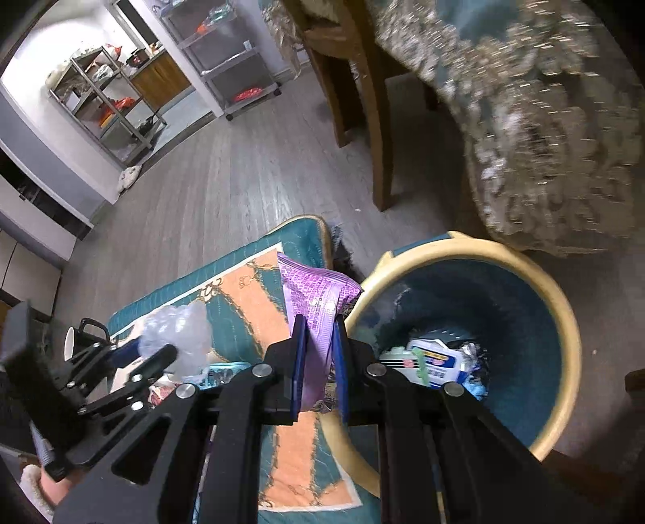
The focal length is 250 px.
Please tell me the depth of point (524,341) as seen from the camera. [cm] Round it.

21 cm

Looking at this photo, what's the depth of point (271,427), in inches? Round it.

9 in

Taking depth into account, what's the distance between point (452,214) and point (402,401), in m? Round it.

0.55 m

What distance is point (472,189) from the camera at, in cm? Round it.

21 cm

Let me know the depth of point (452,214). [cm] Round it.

51 cm

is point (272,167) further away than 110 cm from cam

no

